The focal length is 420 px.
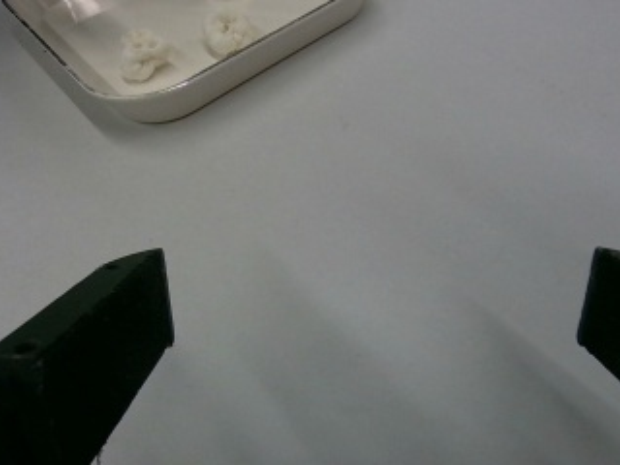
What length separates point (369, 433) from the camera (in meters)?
0.10

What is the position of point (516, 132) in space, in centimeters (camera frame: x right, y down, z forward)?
(7.9, -3.8, 15.6)

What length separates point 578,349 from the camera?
0.11m

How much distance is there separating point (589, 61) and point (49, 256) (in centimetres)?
22.7

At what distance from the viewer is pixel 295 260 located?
135 millimetres

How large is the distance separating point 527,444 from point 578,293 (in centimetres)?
4.6

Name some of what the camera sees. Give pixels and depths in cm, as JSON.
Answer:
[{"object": "shallow white tray", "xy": [245, 72], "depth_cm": 18.0}]

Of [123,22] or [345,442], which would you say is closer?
[345,442]

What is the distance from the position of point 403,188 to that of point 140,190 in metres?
0.10

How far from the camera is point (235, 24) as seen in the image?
0.635ft

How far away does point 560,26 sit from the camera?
0.626 feet

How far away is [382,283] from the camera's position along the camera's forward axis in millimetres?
127

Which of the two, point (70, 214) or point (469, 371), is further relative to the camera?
point (70, 214)

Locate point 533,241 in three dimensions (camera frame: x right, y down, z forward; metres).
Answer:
(0.071, 0.003, 0.129)

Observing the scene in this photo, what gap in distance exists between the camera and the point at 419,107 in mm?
169

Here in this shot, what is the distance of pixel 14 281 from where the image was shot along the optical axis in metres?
0.14

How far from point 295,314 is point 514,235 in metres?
0.07

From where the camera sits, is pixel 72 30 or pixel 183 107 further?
pixel 72 30
